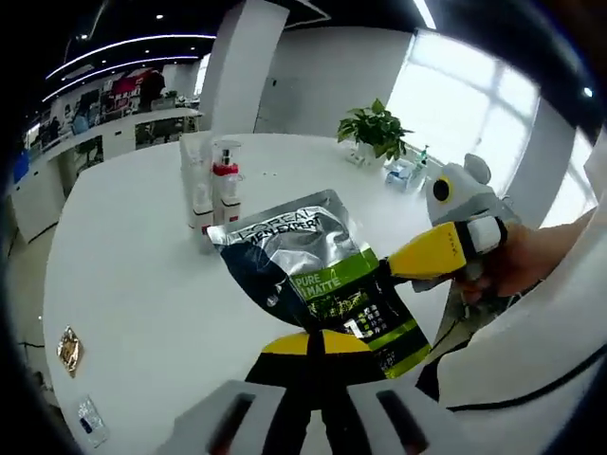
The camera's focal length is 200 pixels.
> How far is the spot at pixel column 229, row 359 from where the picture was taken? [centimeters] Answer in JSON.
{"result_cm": 18.9}
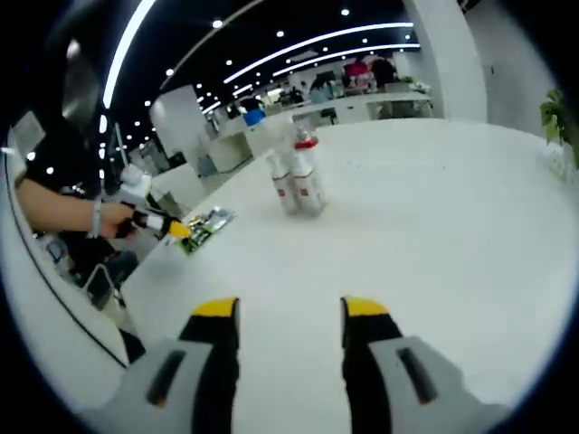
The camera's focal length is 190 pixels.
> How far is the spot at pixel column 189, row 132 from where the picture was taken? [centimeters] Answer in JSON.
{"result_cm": 381.3}
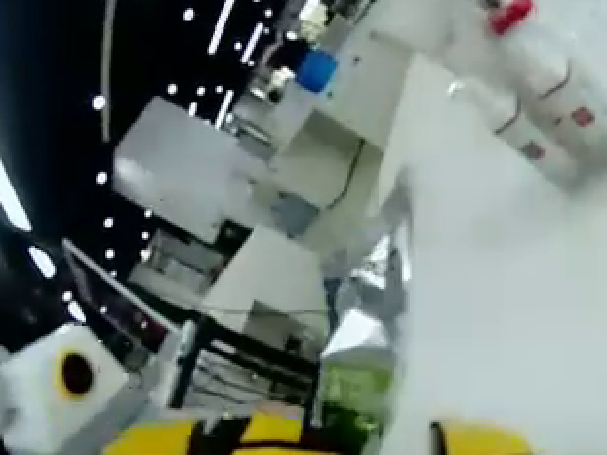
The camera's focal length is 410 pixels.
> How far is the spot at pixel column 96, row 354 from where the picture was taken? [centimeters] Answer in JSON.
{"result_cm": 18.5}
